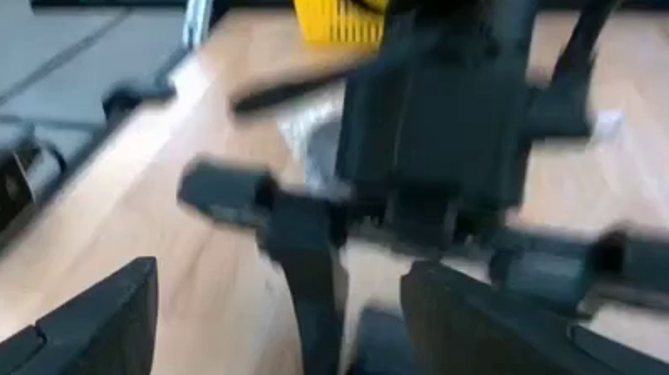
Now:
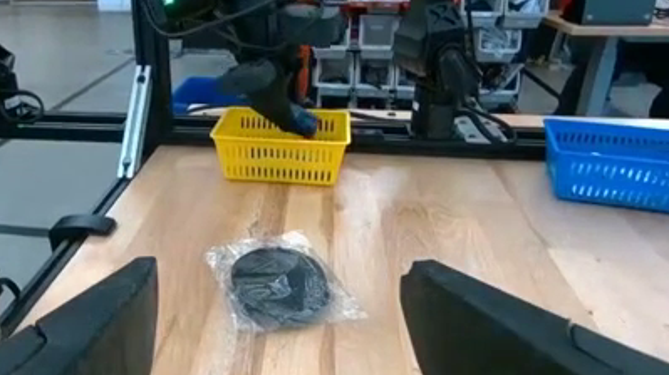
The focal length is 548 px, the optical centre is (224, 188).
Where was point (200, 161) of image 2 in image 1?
[278, 24]
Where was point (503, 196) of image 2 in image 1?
out of view
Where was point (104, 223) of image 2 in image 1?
[162, 89]
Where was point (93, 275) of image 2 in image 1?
[146, 145]
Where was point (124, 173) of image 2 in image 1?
[190, 37]
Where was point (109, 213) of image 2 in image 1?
[169, 79]
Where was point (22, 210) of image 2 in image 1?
hidden
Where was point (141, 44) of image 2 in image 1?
out of view
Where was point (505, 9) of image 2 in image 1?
out of view
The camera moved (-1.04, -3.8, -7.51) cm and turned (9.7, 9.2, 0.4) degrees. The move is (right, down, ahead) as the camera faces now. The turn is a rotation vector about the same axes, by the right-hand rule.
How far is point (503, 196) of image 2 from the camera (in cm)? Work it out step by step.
In image 1: out of view, so can't triangulate
Estimated depth ≈ 58.1 cm
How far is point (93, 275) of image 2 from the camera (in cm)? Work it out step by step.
In image 1: (146, 145)
Lens distortion: small
Without the rotation = (146, 145) rotated by (-9.7, -9.2, -0.4) degrees = (53, 239)
Parallax in x = 53 − 93 = -40 px
Pixels from centre = 53 − 224 = -171 px
Depth = (focal length × move right − pixels from centre × move ahead) / parallax = (548 × (-1.04) − (-171) × (-7.51)) / (-40) = (-569.92 − 1284.21) / (-40) = -1854.13 / (-40) = 46.4 cm
